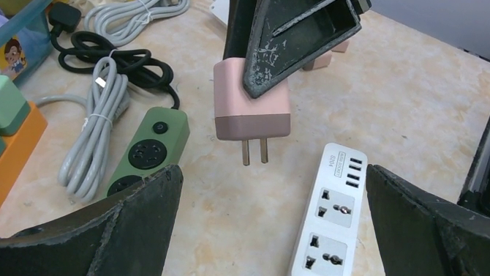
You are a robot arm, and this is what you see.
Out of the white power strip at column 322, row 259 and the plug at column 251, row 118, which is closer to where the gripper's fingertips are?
The plug
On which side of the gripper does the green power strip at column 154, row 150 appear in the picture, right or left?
Left
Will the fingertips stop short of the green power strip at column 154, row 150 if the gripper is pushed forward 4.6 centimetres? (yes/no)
Yes
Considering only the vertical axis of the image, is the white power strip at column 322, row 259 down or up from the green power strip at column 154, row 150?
Down
